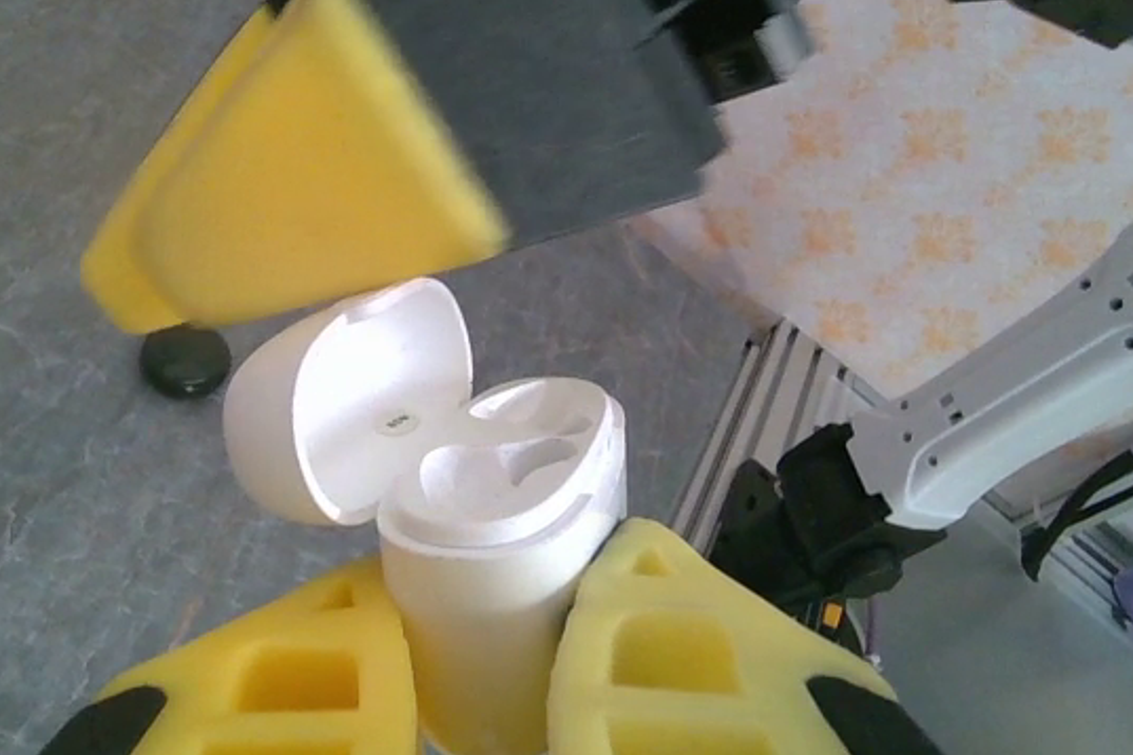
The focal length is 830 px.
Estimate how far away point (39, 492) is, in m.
0.40
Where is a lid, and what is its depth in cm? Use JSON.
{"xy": [351, 416], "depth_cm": 8.8}
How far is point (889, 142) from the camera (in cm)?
70.6
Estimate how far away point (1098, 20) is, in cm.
19.2
